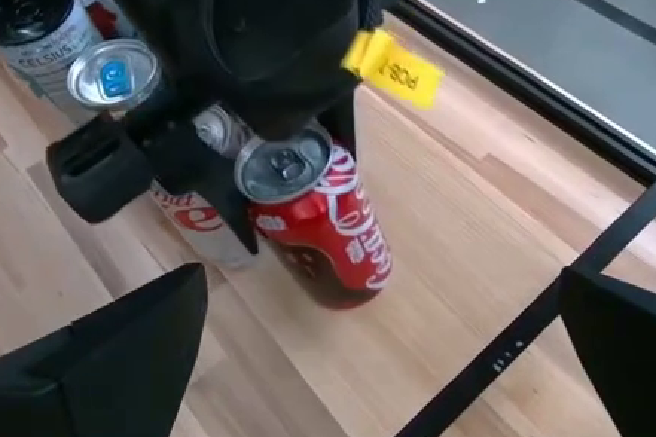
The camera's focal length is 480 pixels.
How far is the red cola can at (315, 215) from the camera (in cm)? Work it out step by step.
Physical size ≈ 5.6 cm
Edges: (268, 237), (365, 194)
Size in the image = √((365 - 268)² + (237 - 194)²) = 106 px
Depth = focal length · physical size / size in the image = 480 · 5.6 / 106 = 25.4 cm
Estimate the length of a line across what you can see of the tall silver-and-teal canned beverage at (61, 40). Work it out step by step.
Physical size ≈ 5.1 cm
Edges: (20, 76), (88, 18)
Size in the image = √((88 - 20)² + (76 - 18)²) = 89 px
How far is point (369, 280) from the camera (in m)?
0.303
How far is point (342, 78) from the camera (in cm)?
17.5
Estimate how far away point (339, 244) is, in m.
0.263
